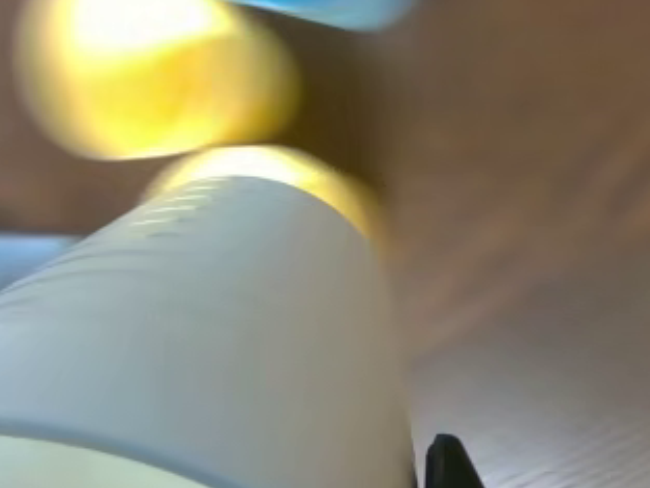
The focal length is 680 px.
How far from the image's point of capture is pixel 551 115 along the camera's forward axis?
0.934 ft

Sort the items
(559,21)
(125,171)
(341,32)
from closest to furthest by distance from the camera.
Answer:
(559,21), (341,32), (125,171)

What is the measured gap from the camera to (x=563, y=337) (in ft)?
0.96

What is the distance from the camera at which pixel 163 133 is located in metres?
0.27

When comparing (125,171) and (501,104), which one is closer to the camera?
(501,104)

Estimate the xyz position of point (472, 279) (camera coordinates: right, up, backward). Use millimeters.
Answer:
(68, -16, -305)

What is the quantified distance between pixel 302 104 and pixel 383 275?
0.09 metres

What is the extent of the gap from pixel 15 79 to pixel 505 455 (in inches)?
12.45

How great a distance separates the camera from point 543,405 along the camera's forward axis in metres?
0.30

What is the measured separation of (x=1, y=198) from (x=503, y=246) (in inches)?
10.68

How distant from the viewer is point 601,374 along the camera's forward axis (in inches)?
11.38

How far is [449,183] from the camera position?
30.3 cm

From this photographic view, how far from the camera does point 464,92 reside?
0.30m

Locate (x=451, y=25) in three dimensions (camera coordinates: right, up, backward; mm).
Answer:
(57, 97, -295)

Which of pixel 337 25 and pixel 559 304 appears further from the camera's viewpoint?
pixel 337 25

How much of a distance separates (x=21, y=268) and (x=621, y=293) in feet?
1.02

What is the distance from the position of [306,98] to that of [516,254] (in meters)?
0.12

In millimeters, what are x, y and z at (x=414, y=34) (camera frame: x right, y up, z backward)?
(41, 95, -301)

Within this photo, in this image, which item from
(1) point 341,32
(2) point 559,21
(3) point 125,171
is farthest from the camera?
(3) point 125,171

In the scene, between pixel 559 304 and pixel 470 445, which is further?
pixel 470 445

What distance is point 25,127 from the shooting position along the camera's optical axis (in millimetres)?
377

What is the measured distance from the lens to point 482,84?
0.962ft

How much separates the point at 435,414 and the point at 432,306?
0.172ft
